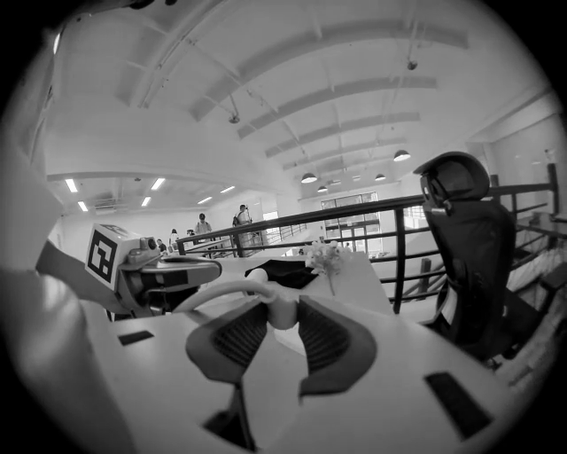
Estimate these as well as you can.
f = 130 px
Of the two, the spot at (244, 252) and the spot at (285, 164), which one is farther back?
the spot at (285, 164)
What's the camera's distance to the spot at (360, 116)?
3.1 m
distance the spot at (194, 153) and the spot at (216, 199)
3.8 m
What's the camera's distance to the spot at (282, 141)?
4.1 m
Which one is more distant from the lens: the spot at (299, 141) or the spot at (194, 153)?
the spot at (299, 141)
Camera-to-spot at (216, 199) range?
5.9 m
